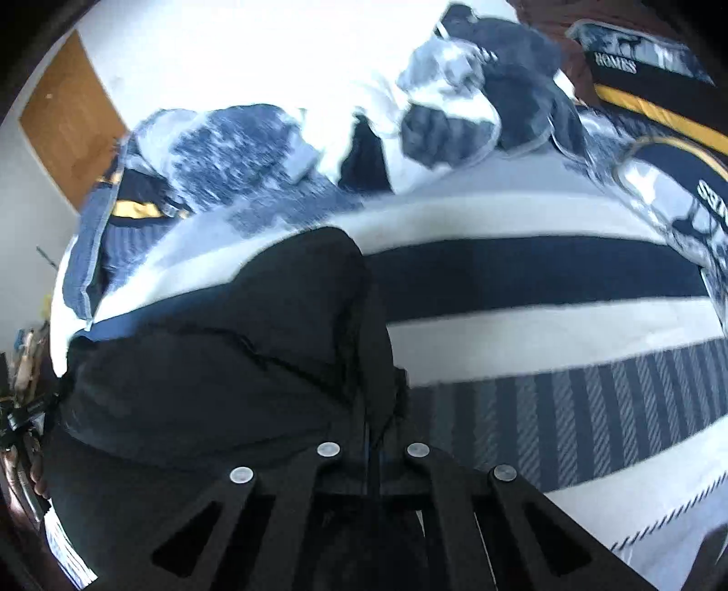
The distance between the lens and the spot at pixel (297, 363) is 17.6 cm.
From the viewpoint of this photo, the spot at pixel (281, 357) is 17.9 cm away.
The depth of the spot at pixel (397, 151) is 34.8 cm.
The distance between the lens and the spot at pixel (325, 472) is 7.5 cm.
